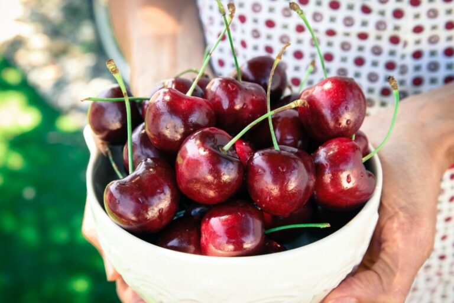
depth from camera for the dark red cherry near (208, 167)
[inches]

11.6

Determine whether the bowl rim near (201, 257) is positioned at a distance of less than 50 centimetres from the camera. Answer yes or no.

Yes.

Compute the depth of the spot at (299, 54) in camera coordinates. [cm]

44.7

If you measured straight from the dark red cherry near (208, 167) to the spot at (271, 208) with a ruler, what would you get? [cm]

2.9

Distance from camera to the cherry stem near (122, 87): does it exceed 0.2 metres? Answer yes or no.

Yes.

